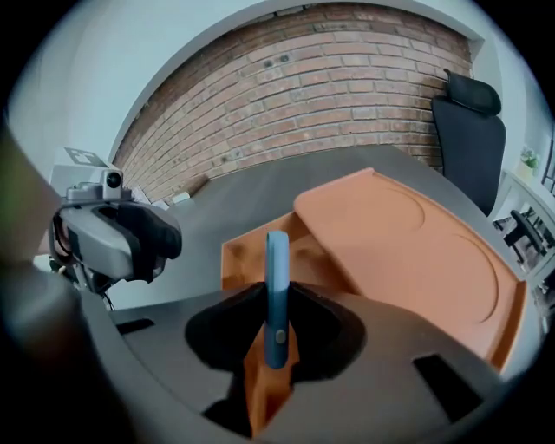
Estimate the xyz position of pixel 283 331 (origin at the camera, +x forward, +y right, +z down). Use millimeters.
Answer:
(85, 5, 89)

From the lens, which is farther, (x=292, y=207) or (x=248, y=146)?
(x=248, y=146)

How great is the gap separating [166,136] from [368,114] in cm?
113.1

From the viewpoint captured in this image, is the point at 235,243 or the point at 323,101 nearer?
the point at 235,243

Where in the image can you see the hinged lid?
[408, 233]

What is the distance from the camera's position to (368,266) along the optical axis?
0.282 feet

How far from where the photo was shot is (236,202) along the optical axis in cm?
39.2

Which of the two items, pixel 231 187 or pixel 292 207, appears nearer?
pixel 292 207

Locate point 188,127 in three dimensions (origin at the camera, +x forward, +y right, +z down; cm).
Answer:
(56.8, -50.3, -52.4)

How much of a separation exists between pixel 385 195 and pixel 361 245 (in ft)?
0.271

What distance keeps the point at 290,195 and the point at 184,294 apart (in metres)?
0.315

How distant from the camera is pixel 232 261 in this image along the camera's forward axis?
6.68 inches

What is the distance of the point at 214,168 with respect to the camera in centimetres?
72.3

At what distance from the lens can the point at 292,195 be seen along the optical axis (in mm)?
324

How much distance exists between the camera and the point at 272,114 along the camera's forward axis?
0.488 meters

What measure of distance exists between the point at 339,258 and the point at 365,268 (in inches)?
0.87

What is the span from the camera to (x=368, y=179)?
159 mm

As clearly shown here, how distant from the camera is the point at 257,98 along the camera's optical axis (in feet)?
1.470
